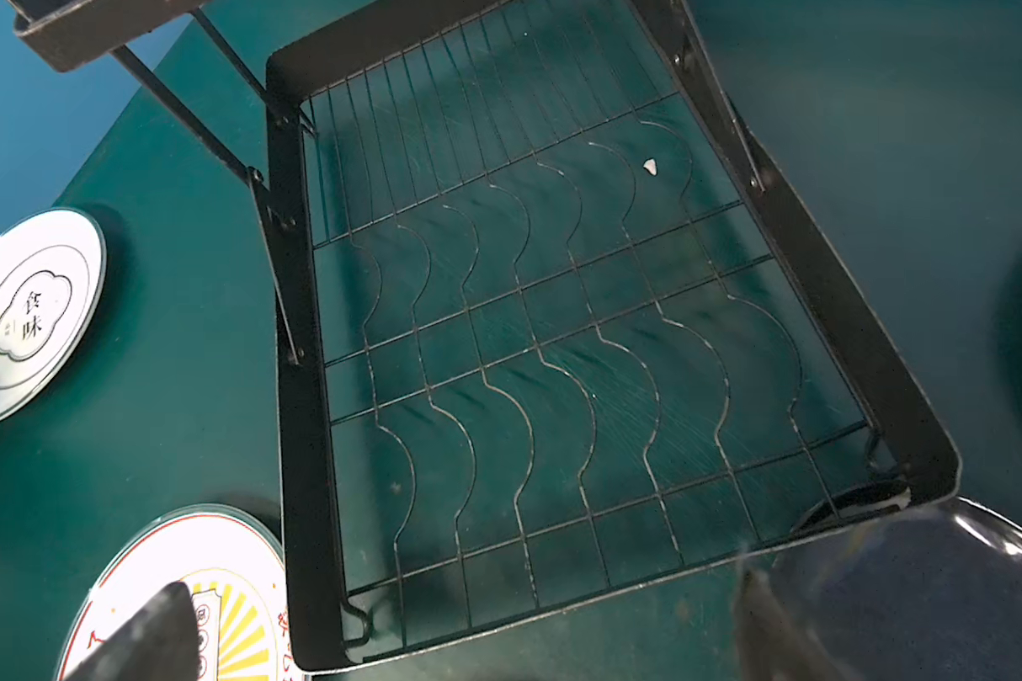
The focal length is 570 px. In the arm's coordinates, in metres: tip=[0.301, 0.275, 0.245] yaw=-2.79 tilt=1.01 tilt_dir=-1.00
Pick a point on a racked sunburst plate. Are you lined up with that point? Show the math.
Racked sunburst plate: pixel (207, 547)
Going straight down, the gripper lands at: (591, 615)
Gap right in the picture ≈ -0.238 m
Gap up in the picture ≈ 0.037 m
Picture right, in the arm's axes = (cos(yaw), sin(yaw)) = (cos(-2.79), sin(-2.79)) = (-0.939, -0.344)
Picture up, in the arm's axes = (-sin(yaw), cos(yaw)) = (0.344, -0.939)
Move = gap right × picture right + gap up × picture up = -0.238 × (-0.939, -0.344) + 0.037 × (0.344, -0.939) = (0.236, 0.047) m
Goal = tip + move = (0.301, 0.275) + (0.236, 0.047) = (0.537, 0.322) m
Distance to move = √(0.236² + 0.047²) = 0.241 m
Lined up (within 0.02 m)? 0.241 ≥ 0.02, so no
